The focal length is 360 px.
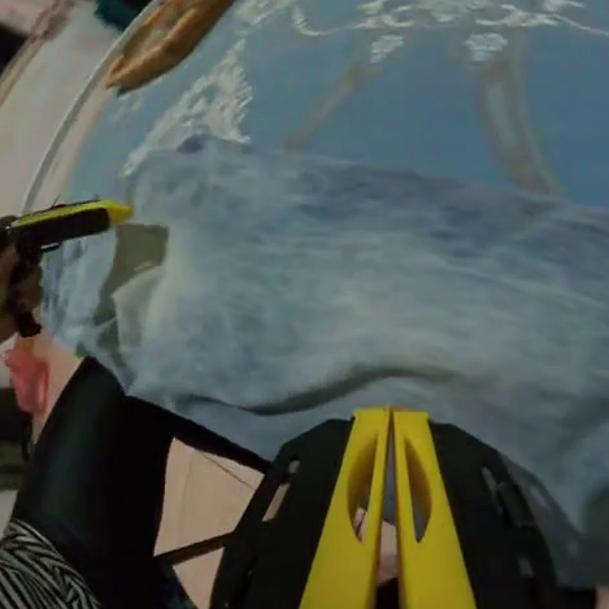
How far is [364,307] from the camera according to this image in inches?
10.89

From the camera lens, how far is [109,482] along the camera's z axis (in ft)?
1.441

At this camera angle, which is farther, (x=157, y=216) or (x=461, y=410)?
(x=157, y=216)

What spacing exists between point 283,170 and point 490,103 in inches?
8.71

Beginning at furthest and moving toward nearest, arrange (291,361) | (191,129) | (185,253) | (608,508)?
(191,129) → (185,253) → (291,361) → (608,508)

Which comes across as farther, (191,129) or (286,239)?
(191,129)

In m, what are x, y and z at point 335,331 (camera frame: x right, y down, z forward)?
(0.024, 0.021, 0.288)

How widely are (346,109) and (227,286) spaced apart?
25.9 centimetres

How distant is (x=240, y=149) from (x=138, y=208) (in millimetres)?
210

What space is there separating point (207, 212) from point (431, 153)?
0.871 ft

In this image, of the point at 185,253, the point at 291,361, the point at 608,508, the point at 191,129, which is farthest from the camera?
the point at 191,129

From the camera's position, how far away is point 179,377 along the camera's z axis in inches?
15.83

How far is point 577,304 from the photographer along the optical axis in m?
0.179

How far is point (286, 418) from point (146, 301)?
280 mm

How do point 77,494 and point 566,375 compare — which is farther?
point 77,494

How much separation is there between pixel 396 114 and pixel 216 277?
0.262 meters

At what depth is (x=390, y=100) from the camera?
0.402 metres

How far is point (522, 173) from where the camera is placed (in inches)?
11.10

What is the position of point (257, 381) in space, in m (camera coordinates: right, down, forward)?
(-0.045, 0.069, 0.338)

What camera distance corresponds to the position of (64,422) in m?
0.480

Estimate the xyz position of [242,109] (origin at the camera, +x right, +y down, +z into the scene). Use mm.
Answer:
(-111, -322, 582)

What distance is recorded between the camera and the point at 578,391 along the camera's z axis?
16.3 centimetres

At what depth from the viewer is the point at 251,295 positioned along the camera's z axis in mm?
362
